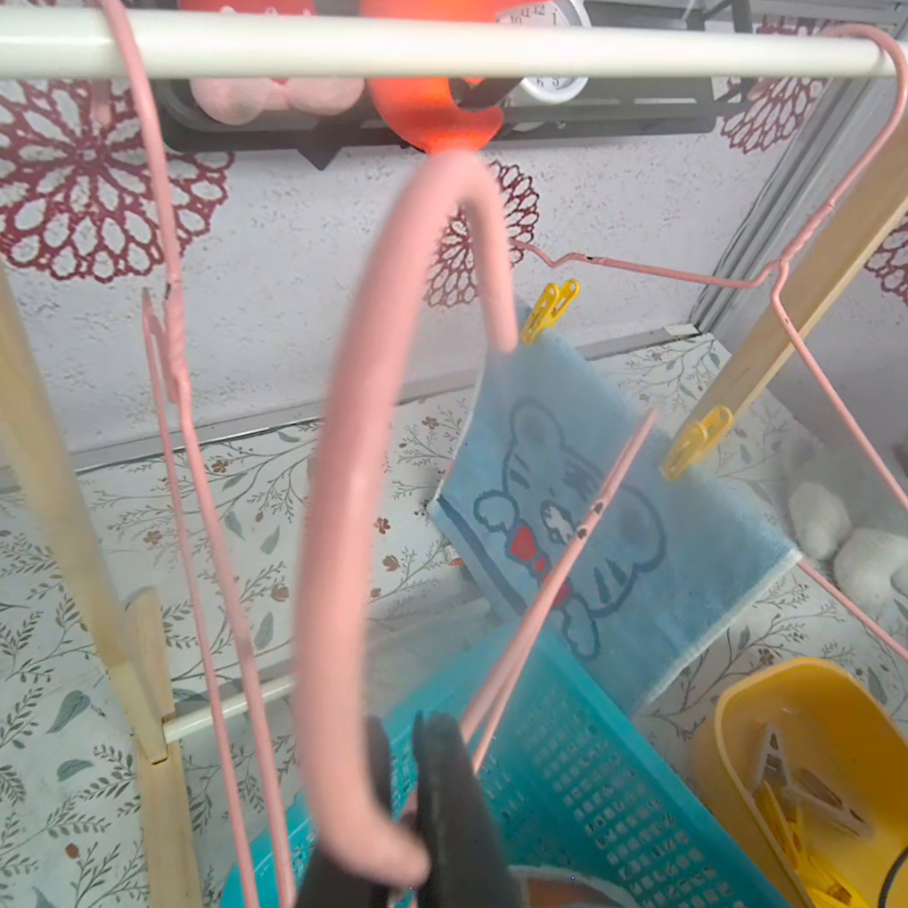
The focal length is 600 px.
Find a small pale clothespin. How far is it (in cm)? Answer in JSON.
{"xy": [700, 438], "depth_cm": 35.3}
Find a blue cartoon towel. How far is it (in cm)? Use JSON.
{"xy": [683, 553], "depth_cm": 38.3}
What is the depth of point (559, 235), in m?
0.699
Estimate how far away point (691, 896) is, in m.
0.379
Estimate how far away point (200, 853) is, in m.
0.399
